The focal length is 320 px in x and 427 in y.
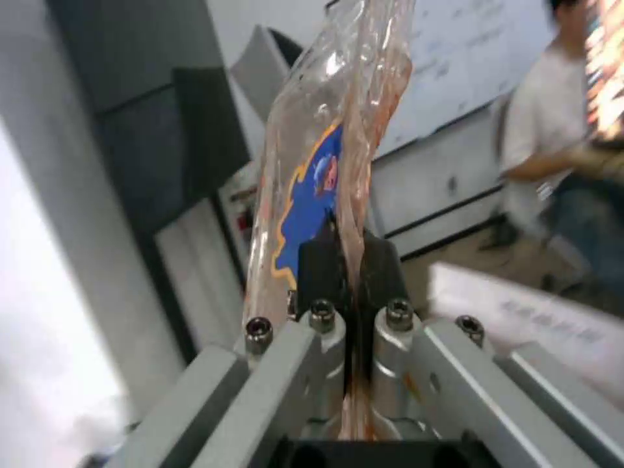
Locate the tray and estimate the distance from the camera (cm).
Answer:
(325, 163), 14.2 cm

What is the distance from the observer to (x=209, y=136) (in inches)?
44.20

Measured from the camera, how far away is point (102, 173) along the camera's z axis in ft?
2.718

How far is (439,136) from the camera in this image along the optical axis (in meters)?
2.997

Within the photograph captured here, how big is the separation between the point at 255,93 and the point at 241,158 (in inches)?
17.66

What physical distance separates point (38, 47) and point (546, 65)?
75.00 inches

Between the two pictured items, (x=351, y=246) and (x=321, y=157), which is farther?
(x=321, y=157)

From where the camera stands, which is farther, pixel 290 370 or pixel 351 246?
pixel 351 246

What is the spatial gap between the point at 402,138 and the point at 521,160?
124.0 centimetres

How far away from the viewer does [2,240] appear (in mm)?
684

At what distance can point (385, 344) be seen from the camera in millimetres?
87

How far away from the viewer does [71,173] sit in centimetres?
74.1

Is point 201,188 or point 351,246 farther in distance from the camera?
point 201,188

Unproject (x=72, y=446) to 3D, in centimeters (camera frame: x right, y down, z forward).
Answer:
(-61.0, 40.5, 79.2)

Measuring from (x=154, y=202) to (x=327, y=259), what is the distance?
32.06 inches

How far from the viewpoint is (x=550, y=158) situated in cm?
151.2

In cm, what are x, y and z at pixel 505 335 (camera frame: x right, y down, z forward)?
(13.2, 5.3, 21.6)

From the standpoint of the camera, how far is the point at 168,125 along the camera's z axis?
917 mm
